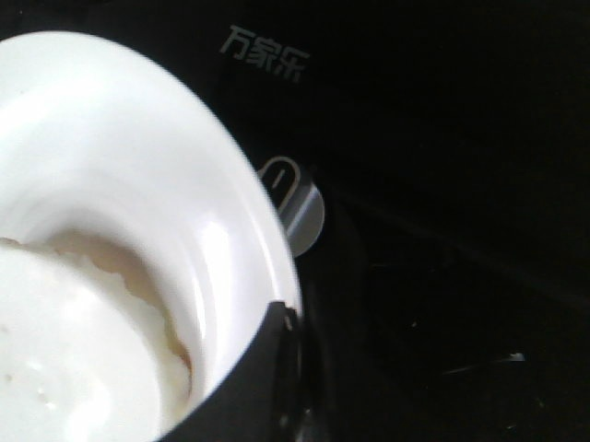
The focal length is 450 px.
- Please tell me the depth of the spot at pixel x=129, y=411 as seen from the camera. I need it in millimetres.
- 133 millimetres
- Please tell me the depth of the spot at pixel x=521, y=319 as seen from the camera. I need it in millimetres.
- 185 millimetres
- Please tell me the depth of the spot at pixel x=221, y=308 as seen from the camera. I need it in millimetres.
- 130 millimetres
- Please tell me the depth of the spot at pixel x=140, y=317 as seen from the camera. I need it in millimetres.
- 136 millimetres
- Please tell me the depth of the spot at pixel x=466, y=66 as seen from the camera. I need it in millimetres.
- 200 millimetres
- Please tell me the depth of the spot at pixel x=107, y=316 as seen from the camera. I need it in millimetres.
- 135 millimetres
